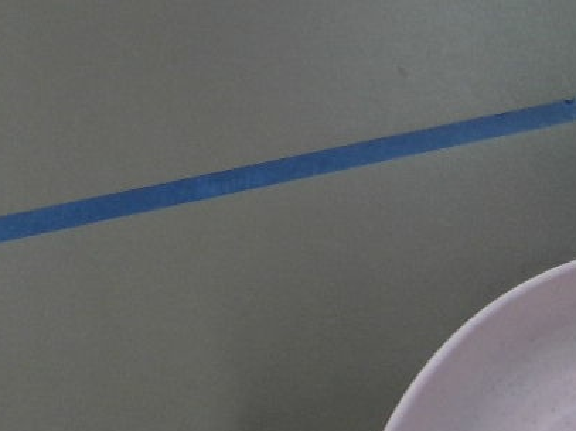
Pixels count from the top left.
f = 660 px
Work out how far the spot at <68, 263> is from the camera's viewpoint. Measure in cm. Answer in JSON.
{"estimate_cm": 22.9}
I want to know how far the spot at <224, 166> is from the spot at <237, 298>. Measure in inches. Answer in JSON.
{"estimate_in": 2.1}
